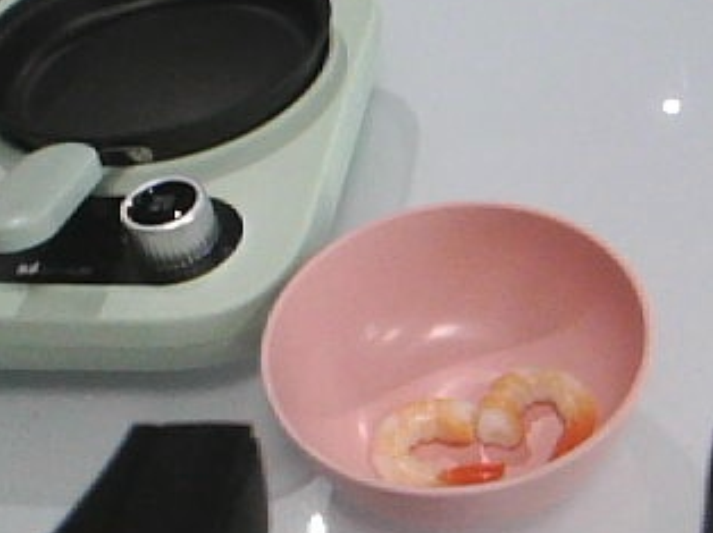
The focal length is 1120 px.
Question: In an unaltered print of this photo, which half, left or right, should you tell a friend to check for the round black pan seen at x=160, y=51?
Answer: Left.

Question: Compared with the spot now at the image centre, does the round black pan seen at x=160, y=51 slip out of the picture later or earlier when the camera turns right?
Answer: Earlier.

